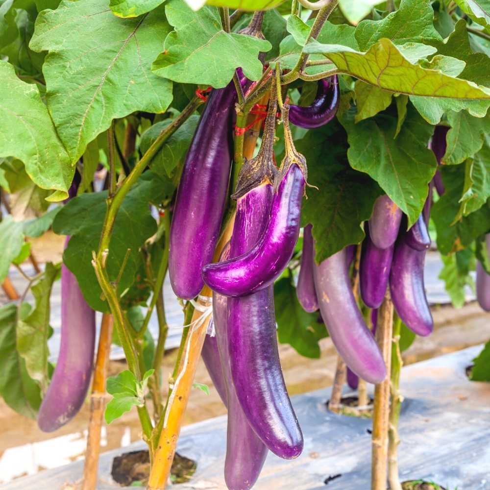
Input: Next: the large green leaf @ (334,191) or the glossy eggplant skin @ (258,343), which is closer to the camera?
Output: The glossy eggplant skin.
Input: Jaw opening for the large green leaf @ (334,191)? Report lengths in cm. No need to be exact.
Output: 8cm.
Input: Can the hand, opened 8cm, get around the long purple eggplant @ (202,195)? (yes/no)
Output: Yes.
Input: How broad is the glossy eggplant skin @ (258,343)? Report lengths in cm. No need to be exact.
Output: 4cm.
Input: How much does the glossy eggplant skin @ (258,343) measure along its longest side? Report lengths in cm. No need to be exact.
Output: 22cm.
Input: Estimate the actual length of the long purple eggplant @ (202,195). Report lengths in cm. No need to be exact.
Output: 21cm.
